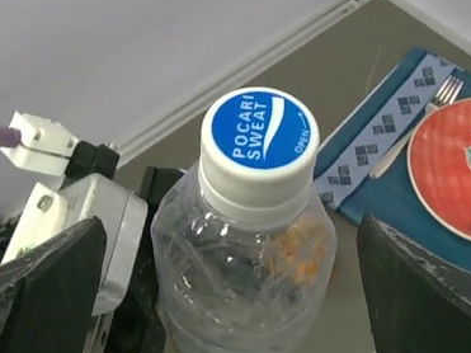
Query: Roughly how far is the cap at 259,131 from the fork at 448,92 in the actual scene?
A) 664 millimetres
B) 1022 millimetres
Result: A
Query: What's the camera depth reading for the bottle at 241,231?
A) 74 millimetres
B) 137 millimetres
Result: B
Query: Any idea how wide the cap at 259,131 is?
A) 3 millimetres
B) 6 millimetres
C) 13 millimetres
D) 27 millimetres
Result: D
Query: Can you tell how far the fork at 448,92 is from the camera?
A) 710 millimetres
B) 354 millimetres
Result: A
